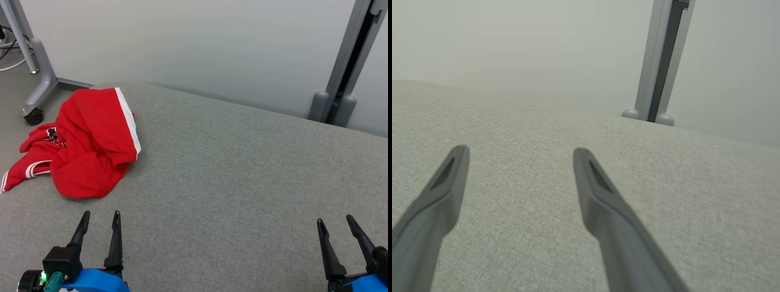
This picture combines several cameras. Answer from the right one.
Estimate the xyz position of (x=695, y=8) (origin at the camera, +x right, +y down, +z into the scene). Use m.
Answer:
(0.211, -0.267, 0.558)

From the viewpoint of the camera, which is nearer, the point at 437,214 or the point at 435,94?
the point at 437,214

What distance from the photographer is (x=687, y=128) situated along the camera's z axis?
683 millimetres

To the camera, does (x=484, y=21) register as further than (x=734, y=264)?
Yes

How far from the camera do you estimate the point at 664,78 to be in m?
0.649

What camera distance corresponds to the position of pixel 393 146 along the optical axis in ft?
0.904

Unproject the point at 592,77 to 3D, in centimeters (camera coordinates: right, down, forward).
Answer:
(1.5, -17.3, 67.7)

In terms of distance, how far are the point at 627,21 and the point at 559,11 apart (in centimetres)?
16.1

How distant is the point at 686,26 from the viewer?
0.580m

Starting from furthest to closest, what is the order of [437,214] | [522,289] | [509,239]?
[509,239] → [522,289] → [437,214]

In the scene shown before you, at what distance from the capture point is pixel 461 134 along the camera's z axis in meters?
0.310

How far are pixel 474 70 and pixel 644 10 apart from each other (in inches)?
20.04

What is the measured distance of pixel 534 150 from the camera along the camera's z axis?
29.5 centimetres

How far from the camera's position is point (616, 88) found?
0.675 m

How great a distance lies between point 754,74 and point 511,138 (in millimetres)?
516

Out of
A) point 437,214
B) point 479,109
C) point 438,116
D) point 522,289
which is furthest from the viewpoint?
point 479,109

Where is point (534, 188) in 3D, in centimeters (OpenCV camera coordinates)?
(-4.8, 3.9, 24.1)

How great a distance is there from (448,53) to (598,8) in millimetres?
498

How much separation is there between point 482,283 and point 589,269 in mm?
72

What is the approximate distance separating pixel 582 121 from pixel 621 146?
7.8 cm

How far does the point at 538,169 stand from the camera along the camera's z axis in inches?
10.47

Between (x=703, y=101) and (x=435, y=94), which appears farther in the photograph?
(x=703, y=101)

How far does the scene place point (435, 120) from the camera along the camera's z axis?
33.7 centimetres
